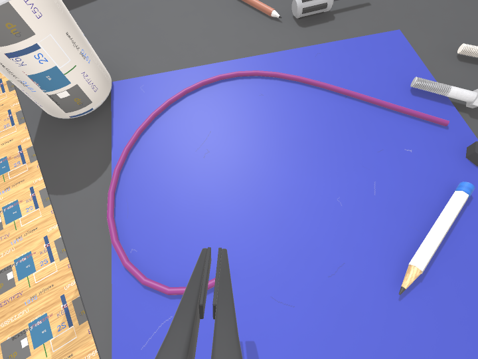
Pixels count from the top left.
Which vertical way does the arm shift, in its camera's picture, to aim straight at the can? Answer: Up.
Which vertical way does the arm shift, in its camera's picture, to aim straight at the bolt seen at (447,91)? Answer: Up.
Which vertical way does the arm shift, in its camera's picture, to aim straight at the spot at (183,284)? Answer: Down.
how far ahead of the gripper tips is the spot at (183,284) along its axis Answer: 0.027 metres.
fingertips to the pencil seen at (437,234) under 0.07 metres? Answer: No.
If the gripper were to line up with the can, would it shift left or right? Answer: Left.
